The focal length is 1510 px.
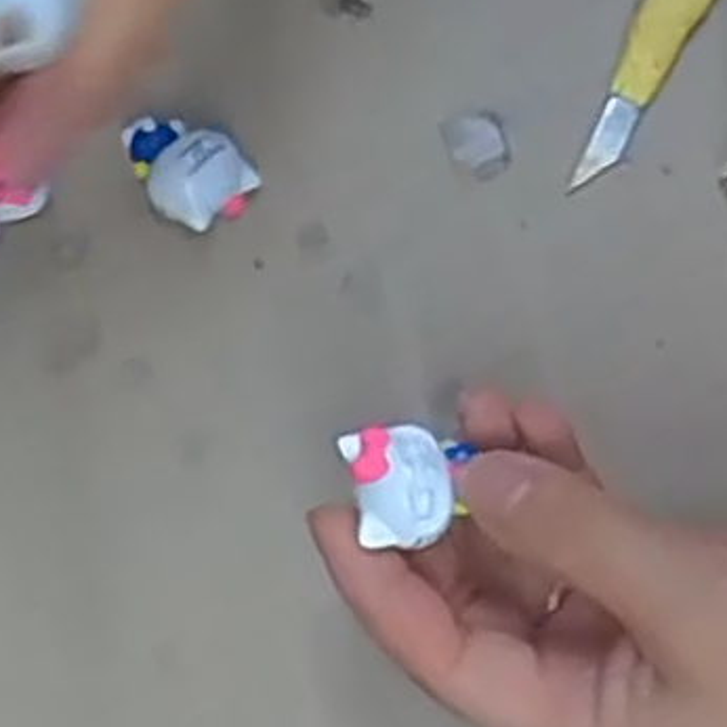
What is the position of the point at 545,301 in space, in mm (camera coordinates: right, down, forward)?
(47, -16, 391)

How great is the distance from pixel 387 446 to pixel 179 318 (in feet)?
0.327

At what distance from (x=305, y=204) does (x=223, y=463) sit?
7.2 cm

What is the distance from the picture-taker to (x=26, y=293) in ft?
1.319

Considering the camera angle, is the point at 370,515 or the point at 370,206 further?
the point at 370,206

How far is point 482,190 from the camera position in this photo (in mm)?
401

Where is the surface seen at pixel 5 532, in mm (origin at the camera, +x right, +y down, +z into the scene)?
(-92, 43, 394)

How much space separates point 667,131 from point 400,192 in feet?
0.242

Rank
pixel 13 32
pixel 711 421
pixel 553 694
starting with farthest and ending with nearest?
pixel 711 421 > pixel 553 694 > pixel 13 32

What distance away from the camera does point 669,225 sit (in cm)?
39.3

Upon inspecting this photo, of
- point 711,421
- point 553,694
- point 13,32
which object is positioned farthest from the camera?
point 711,421

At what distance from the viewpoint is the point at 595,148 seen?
397 millimetres

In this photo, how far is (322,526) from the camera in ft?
1.065

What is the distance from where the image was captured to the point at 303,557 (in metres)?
0.389

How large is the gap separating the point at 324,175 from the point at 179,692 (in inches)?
5.48

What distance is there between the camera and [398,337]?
1.298ft

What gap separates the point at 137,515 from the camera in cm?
39.3

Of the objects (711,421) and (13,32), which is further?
(711,421)

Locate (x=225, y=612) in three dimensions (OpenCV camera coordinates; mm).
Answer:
(-35, 63, 388)

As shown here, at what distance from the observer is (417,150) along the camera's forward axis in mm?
406

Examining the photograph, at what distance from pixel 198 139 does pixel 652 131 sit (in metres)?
0.121

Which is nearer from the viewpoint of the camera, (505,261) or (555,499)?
(555,499)

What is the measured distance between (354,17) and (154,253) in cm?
8.6
